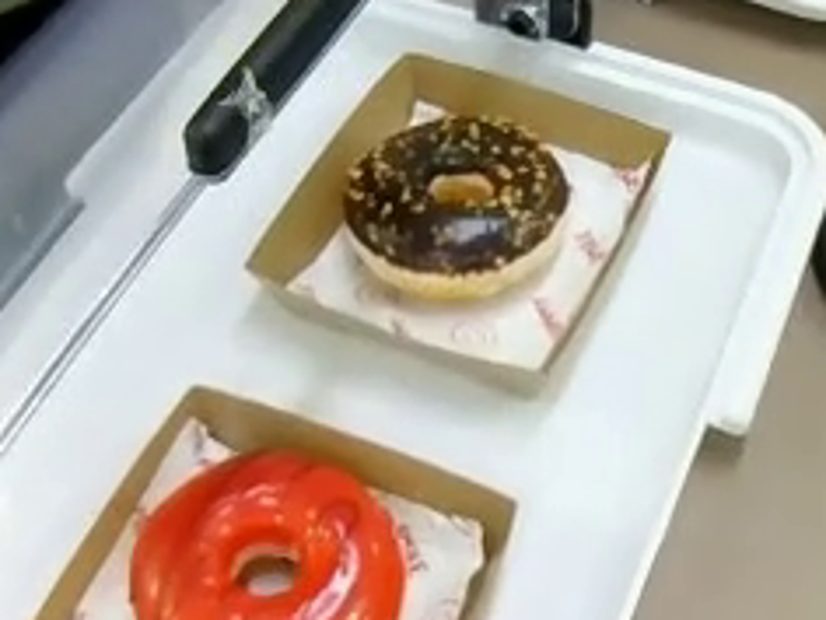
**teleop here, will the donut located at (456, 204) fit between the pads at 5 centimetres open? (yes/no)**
No.

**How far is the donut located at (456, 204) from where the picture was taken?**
Depth: 51.4 centimetres.

